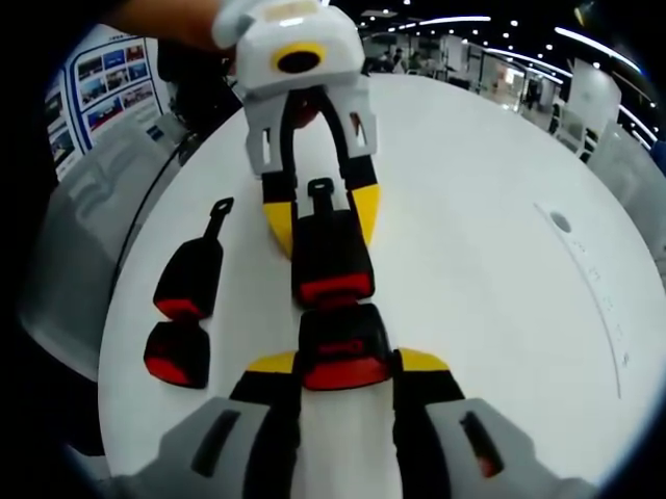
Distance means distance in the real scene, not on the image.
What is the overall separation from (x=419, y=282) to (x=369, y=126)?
12.0 cm

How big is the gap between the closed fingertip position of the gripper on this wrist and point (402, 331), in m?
0.039

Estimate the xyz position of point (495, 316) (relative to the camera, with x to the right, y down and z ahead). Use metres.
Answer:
(0.115, 0.046, 0.129)

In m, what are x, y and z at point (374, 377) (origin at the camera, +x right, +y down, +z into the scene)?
(0.017, 0.062, 0.098)

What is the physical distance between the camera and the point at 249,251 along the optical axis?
186 millimetres

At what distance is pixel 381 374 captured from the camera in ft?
0.322

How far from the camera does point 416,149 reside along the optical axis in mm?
286

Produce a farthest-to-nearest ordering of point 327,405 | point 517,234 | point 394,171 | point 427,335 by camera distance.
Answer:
1. point 394,171
2. point 517,234
3. point 427,335
4. point 327,405

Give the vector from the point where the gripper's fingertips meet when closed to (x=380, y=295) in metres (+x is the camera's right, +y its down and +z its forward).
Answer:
(0.024, -0.033, 0.025)

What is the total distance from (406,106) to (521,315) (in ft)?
1.777

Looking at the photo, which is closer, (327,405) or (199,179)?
(327,405)

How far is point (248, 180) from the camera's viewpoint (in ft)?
0.869

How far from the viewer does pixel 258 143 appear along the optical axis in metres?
0.135

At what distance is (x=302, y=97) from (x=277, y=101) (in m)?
0.020

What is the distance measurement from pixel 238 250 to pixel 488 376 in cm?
22.5

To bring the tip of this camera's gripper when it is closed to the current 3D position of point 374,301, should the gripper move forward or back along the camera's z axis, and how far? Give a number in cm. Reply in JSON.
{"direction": "forward", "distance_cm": 2.2}

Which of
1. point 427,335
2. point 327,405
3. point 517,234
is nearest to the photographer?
point 327,405

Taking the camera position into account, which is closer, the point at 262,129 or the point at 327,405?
the point at 327,405

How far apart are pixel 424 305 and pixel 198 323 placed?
16.4 centimetres

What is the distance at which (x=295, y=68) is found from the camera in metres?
0.094

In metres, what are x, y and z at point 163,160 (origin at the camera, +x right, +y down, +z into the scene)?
(-0.371, -0.198, 0.318)

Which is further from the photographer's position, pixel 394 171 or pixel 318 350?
pixel 394 171

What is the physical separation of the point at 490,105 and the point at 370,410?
104.5 centimetres

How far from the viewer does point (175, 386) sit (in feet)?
0.359

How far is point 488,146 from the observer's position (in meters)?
0.306

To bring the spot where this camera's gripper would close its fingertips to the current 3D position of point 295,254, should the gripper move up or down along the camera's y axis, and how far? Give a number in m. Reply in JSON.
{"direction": "up", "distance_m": 0.062}

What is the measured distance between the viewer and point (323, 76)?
0.103 meters
